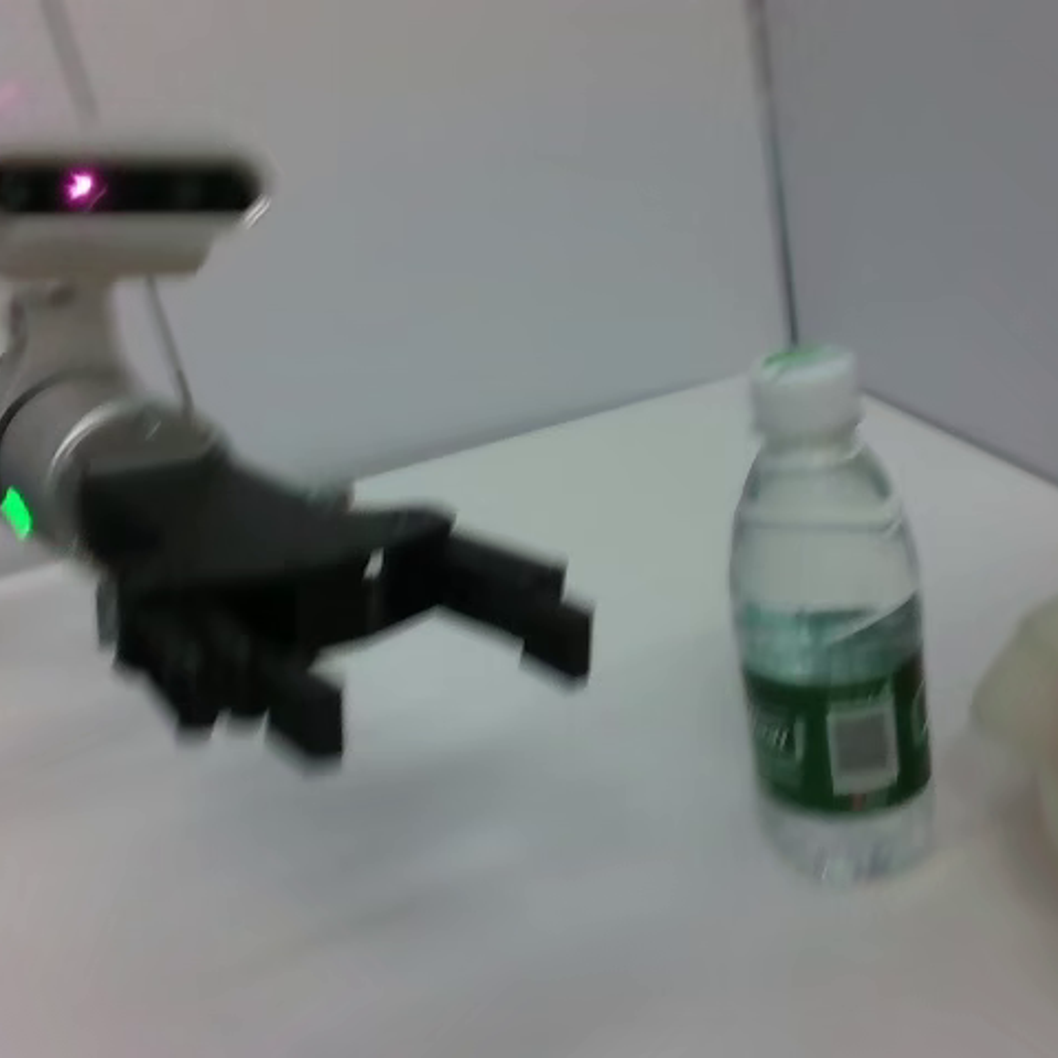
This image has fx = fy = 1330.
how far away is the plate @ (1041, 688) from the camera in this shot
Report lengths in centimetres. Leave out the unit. 45.6
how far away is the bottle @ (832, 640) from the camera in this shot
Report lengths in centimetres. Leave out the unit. 40.8
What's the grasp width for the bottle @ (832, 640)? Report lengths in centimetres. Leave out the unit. 5.8
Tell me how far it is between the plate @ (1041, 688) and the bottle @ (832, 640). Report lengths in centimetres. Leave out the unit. 9.6
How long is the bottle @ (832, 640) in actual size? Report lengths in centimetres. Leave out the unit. 17.8
